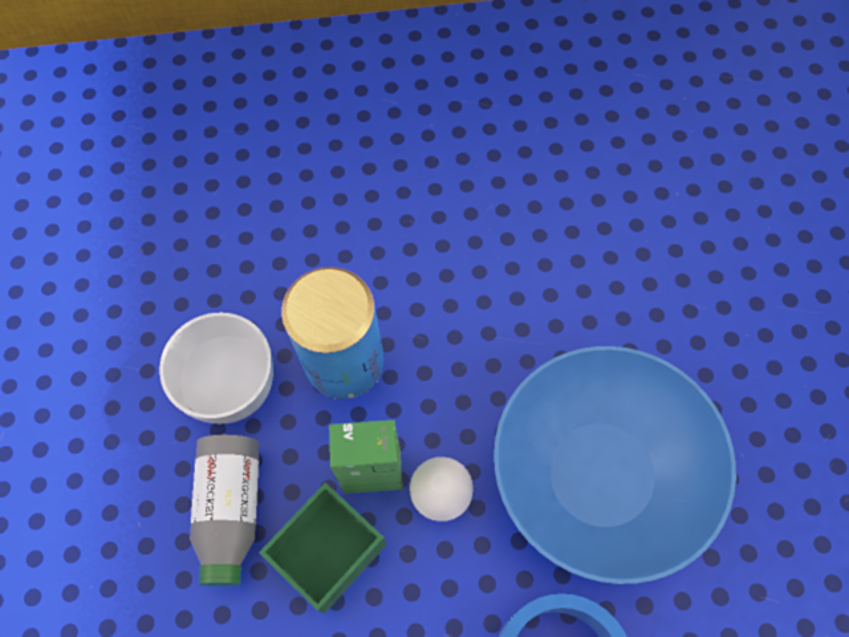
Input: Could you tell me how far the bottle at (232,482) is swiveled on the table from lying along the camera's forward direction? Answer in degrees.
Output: 1
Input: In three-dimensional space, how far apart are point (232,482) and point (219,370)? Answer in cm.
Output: 11.4
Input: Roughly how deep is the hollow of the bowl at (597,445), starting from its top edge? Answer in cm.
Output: 5.3
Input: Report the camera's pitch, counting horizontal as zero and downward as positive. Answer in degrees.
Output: 68
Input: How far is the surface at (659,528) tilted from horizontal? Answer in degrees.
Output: 39
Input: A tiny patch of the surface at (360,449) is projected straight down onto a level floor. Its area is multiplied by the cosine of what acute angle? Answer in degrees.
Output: 0
